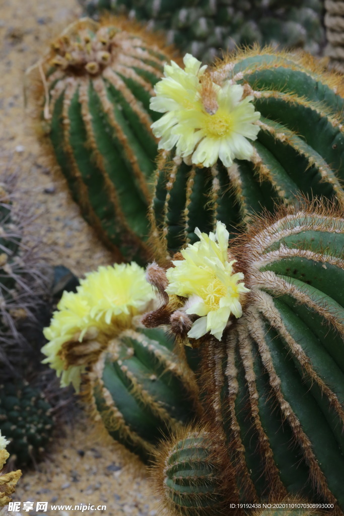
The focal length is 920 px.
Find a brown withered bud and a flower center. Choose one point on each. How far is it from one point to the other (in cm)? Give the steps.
Brown withered bud: at (157, 279), depth ≈ 51.7 cm
Flower center: at (213, 294), depth ≈ 49.6 cm
Gap across the image ≈ 3.1 cm
Depth gap = 51.7 − 49.6 = 2.1 cm
Distance = √(gap across the image² + depth gap²) = √(3.1² + 2.1²) = 3.7 cm
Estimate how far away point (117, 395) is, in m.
0.641
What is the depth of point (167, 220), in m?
0.613
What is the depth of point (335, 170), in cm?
58.8
